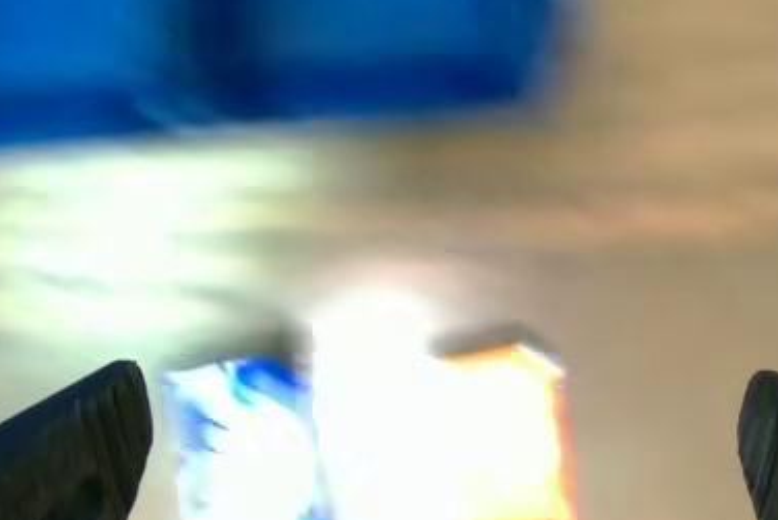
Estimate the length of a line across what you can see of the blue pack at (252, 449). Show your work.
Actual size: about 4.8 cm
Edges: (176, 460), (315, 440)
Size in pixels = sqrt((315 - 176)^2 + (460 - 440)^2) = 140 px
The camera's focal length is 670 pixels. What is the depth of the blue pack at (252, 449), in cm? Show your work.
Distance = focal length * actual size / size in pixels = 670 * 4.8 / 140 = 23.0 cm
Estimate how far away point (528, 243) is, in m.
0.249
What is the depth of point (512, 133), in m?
0.249
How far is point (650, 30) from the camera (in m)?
0.256
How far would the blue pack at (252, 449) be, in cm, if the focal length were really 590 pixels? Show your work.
Distance = focal length * actual size / size in pixels = 590 * 4.8 / 140 = 20.2 cm
